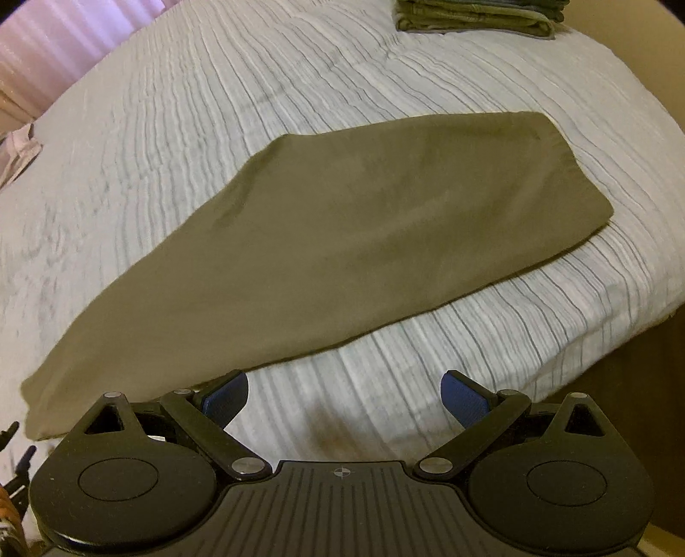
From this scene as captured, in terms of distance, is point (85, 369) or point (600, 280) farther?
point (85, 369)

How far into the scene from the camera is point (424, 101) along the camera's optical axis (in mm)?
307

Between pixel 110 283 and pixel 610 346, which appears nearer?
pixel 610 346

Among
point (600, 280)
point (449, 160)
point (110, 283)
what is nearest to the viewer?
point (600, 280)

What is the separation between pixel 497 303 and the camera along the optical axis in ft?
0.734

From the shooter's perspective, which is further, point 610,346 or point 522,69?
point 522,69

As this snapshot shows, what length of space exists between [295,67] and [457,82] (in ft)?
0.762

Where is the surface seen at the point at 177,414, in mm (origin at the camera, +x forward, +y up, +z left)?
(75, -31, 46)

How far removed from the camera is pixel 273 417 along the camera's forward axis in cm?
22.5

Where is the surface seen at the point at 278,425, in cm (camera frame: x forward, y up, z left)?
(22.3, -9.3, 5.0)

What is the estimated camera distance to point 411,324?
230 mm

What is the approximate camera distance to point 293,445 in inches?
8.62

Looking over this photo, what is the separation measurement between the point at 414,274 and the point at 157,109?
52.9cm

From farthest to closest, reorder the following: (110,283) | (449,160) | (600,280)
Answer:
1. (110,283)
2. (449,160)
3. (600,280)

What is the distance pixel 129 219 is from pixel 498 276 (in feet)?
1.418

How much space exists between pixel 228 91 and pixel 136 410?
1.568 feet

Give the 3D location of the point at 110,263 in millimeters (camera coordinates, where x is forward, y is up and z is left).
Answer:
(330, 47, 303)

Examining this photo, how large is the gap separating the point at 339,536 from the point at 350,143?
30.1cm

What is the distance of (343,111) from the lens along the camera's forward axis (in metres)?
0.326

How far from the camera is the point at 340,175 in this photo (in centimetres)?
27.4

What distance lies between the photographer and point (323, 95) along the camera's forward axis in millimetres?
345

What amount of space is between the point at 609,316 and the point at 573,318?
0.152 ft

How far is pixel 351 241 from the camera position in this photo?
0.254m
